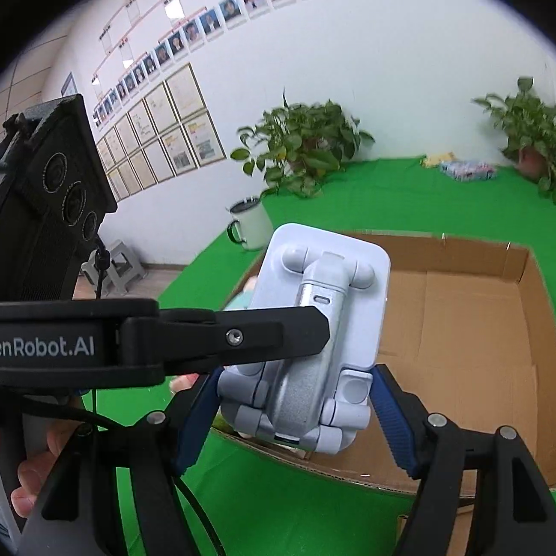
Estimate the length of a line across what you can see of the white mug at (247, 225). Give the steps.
Real size ≈ 10.1 cm
Edges: (228, 235), (268, 216)
Size in the image = √((268 - 228)² + (235 - 216)²) = 44 px
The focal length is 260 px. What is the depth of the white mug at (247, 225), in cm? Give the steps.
Distance from the camera = focal length · real size / size in the image = 260 · 10.1 / 44 = 59.7 cm
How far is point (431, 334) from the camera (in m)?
0.31
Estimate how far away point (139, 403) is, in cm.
35.2
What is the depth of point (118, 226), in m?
2.18
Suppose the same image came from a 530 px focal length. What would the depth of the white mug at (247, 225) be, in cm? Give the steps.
Distance from the camera = focal length · real size / size in the image = 530 · 10.1 / 44 = 121.7 cm
